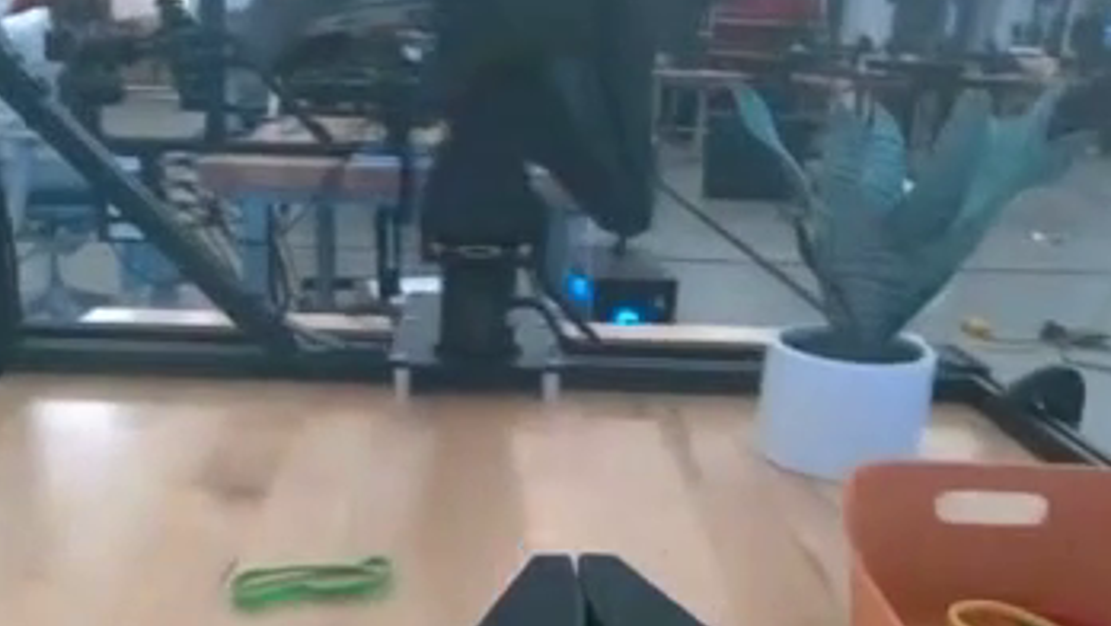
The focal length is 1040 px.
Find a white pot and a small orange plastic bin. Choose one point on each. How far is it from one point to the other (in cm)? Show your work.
White pot: at (844, 410), depth ≈ 60.2 cm
Small orange plastic bin: at (1099, 544), depth ≈ 43.5 cm
Gap in the image plane ≈ 7.9 cm
Depth gap = 60.2 − 43.5 = 16.7 cm
Straight-line distance = √(gap in the image plane² + depth gap²) = √(7.9² + 16.7²) = 18.5 cm
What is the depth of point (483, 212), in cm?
69.8
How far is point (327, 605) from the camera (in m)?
0.47
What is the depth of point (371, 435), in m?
0.68
